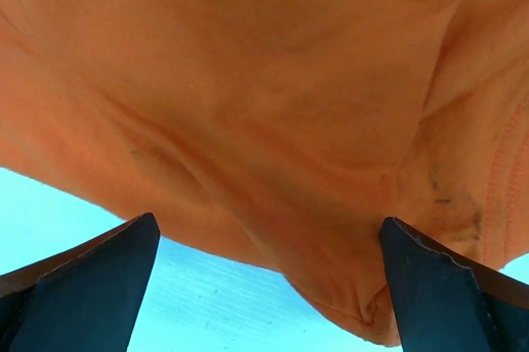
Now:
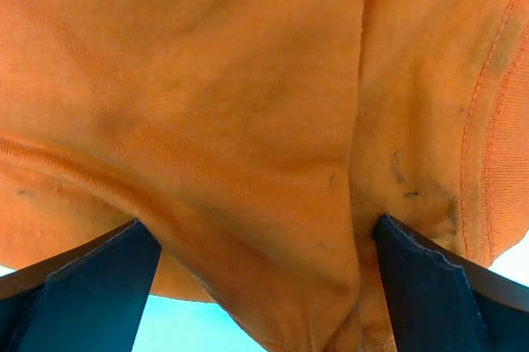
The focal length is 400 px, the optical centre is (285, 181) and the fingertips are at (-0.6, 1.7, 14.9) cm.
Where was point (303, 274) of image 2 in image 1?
[351, 250]
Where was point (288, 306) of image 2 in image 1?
[337, 275]
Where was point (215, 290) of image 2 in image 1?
[277, 256]
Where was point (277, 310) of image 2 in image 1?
[327, 278]
